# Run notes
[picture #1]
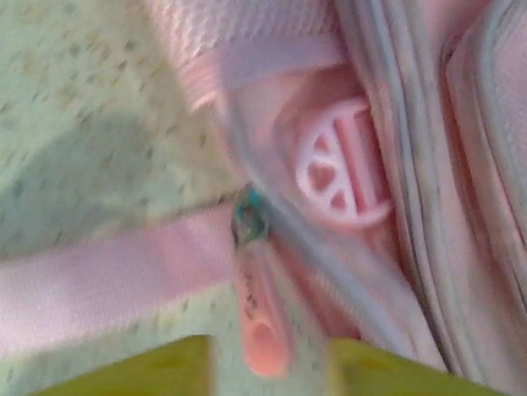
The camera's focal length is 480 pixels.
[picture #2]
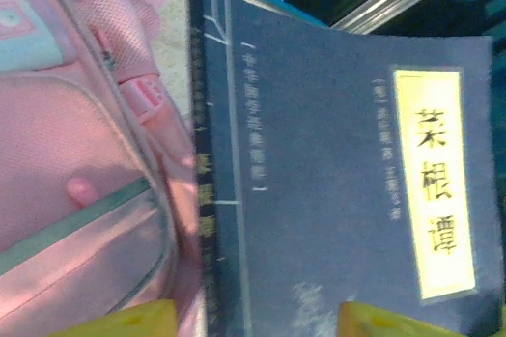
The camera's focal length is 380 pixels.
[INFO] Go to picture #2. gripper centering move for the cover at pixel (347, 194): Right: 3.2 cm; up: 0.9 cm
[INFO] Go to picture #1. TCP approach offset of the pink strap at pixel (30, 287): 4.1 cm
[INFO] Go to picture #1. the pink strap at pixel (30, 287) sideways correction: Left: 6.9 cm
